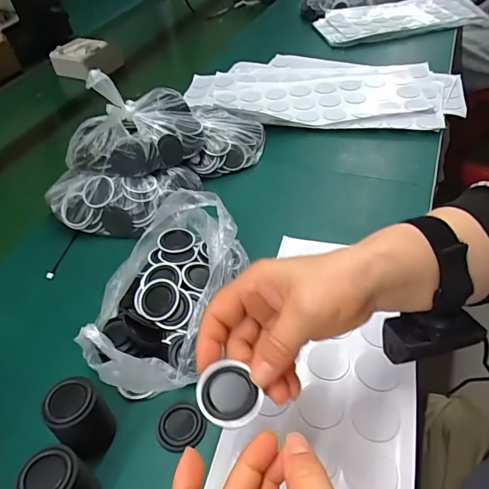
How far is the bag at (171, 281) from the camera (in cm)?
39.7
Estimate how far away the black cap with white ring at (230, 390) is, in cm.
26.4
